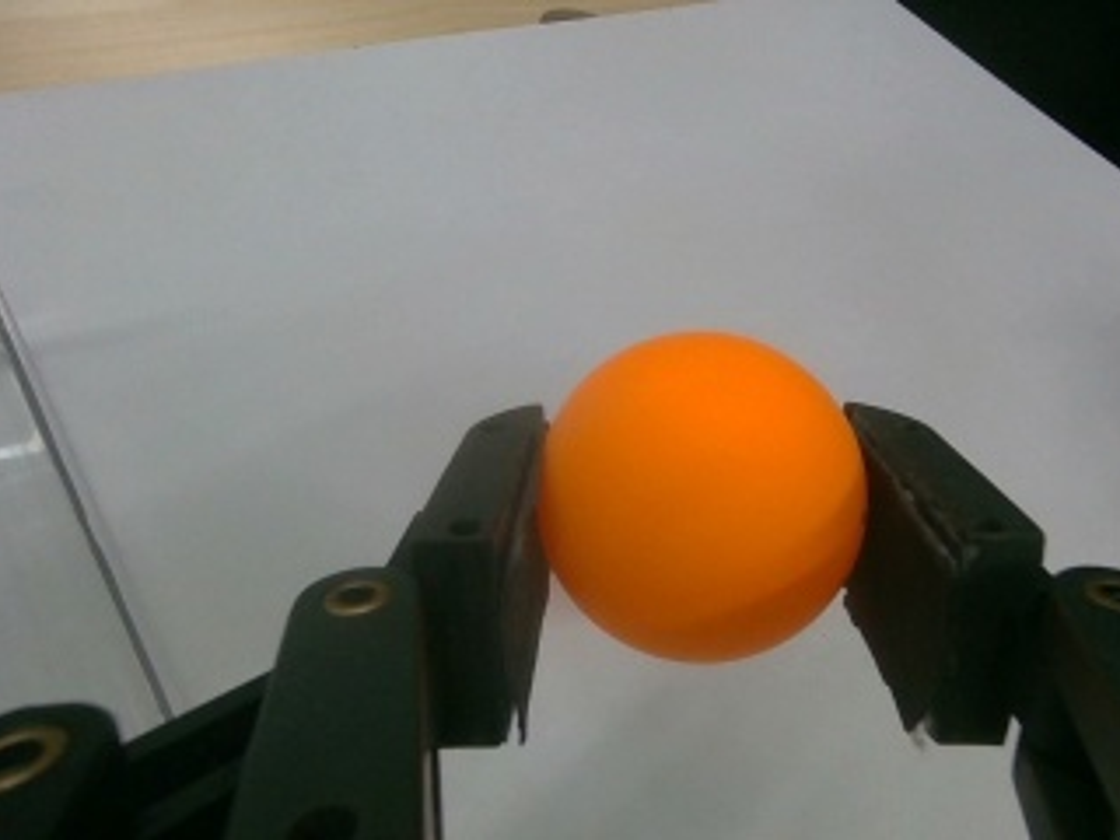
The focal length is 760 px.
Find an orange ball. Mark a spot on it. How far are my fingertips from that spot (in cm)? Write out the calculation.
Where the fingertips would meet: at (684, 470), depth ≈ 11.4 cm
Orange ball: at (705, 474), depth ≈ 6.9 cm
Forward = object depth - fingertip depth = 6.9 - 11.4 = -4.5 cm
Right of the fingertips ≈ -0.2 cm
Down from the fingertips ≈ -0.3 cm
Distance = sqrt(forward^2 + right^2 + down^2) = sqrt((-4.5)^2 + (-0.2)^2 + (-0.3)^2) = 4.5 cm
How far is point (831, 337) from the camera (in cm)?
32.0
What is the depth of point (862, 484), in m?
0.080
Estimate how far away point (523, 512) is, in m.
0.080
